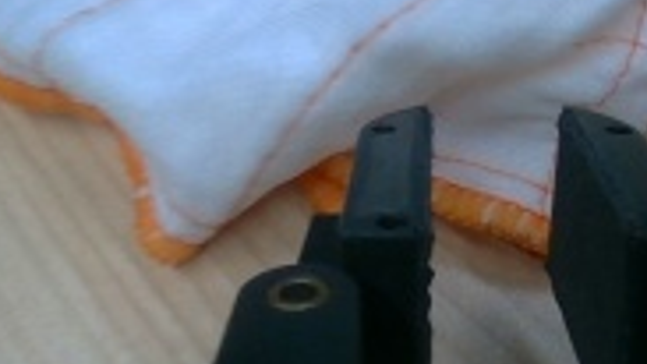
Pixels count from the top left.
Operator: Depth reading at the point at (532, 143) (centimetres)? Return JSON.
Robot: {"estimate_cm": 12.6}
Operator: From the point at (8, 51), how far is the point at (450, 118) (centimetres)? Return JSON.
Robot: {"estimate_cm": 8.8}
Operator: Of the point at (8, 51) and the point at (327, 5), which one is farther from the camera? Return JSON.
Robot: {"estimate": "point at (8, 51)"}
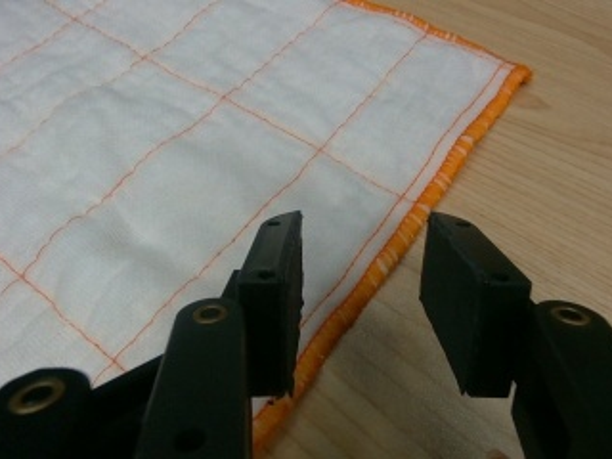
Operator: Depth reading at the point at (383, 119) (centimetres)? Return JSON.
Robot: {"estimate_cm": 16.4}
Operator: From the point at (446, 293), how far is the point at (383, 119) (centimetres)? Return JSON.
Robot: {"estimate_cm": 9.9}
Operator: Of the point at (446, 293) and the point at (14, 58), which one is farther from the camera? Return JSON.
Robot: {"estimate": "point at (14, 58)"}
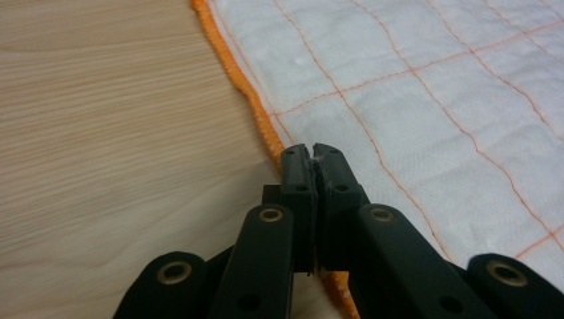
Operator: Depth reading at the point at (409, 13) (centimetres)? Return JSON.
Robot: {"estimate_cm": 17.7}
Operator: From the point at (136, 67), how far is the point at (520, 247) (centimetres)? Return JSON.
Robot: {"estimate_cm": 18.1}
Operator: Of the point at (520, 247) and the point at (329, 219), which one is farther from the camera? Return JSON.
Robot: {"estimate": "point at (520, 247)"}
